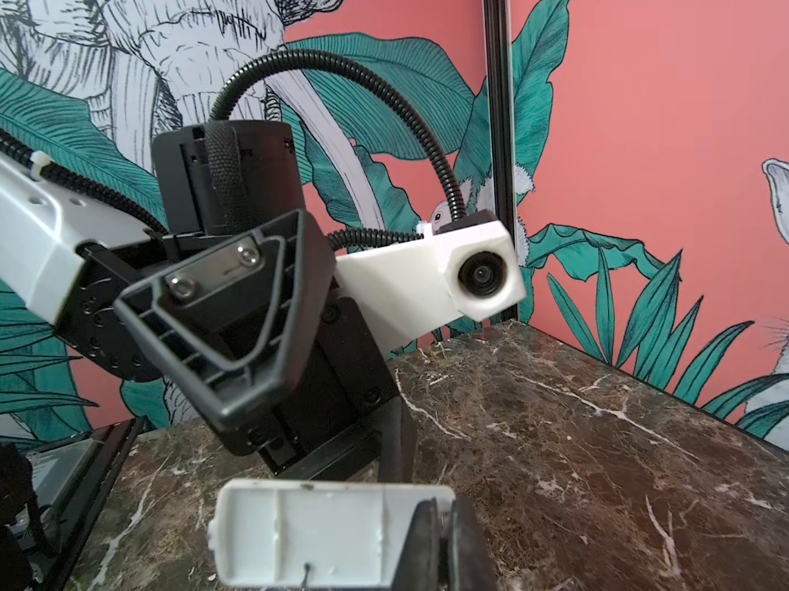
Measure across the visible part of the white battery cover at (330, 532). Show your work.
True size ≈ 2.7 cm
Edges: (328, 588), (332, 482)
Size in the image = √((332 - 328)² + (588 - 482)²) = 106 px
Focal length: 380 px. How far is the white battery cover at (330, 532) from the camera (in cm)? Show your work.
Depth = focal length · true size / size in the image = 380 · 2.7 / 106 = 9.7 cm
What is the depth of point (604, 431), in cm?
47.8
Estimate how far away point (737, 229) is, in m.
0.450
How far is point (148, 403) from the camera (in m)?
0.627
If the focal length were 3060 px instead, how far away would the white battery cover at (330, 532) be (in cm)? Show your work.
Depth = focal length · true size / size in the image = 3060 · 2.7 / 106 = 77.9 cm
